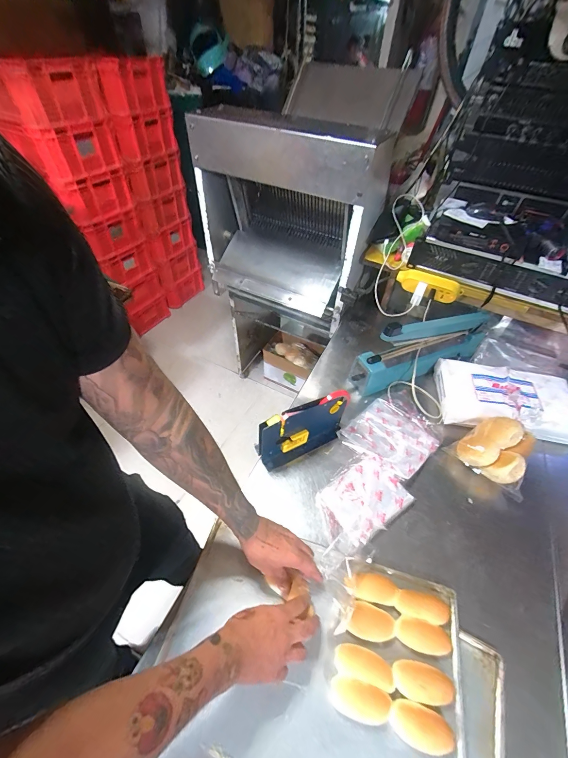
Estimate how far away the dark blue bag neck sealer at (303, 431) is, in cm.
68.9
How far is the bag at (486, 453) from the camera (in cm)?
69.5
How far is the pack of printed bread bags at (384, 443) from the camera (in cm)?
73.3
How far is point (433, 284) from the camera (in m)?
0.861
